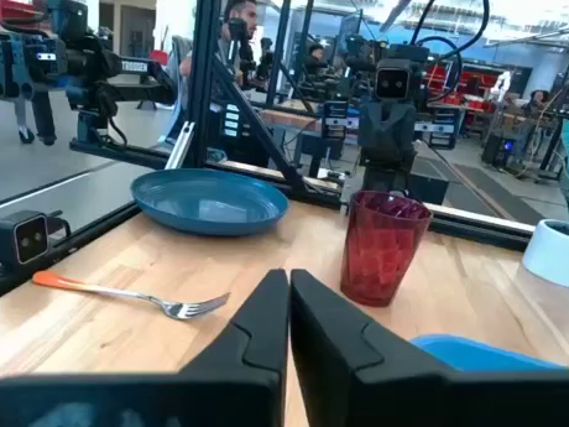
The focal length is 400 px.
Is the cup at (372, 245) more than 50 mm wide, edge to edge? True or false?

true

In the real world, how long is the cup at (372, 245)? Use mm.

close to 132 mm

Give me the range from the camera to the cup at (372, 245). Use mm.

Close to 432 mm.

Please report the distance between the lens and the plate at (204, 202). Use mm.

It's 675 mm away.

